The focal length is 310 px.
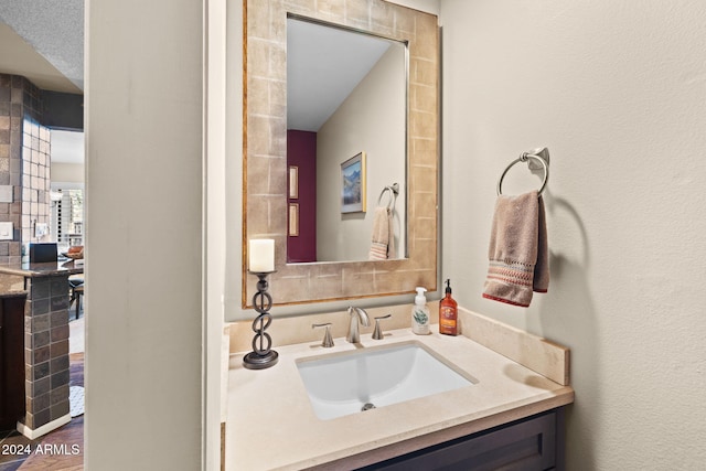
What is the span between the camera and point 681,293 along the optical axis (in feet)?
2.06

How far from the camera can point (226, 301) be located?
105cm

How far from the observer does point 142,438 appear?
13.8 inches

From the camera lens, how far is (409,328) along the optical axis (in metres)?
1.28

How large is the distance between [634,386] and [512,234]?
0.44 metres

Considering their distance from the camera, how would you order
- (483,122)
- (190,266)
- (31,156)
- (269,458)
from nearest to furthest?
(190,266) → (269,458) → (483,122) → (31,156)

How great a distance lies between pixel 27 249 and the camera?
2236 millimetres

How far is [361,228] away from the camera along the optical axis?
122 cm

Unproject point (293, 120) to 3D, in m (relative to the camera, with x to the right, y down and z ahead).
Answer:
(-0.21, -0.42, 1.11)

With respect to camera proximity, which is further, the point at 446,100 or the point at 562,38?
the point at 446,100

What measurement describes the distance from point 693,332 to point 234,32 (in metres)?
1.44

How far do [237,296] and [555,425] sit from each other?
1023 millimetres

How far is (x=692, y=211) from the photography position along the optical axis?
24.1 inches

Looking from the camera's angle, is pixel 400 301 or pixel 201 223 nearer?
pixel 201 223

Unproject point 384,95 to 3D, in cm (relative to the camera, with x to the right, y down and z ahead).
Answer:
(13, -57, 125)

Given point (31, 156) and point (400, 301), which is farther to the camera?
point (31, 156)

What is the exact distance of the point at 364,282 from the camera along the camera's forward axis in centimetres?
122

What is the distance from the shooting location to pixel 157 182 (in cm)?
35

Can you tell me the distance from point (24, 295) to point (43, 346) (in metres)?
0.32

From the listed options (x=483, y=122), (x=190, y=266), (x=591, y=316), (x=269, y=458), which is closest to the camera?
(x=190, y=266)

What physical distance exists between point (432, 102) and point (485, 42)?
0.27 m

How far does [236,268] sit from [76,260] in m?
2.75

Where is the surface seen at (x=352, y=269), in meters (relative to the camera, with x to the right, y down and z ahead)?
(0.00, 0.14, 1.21)
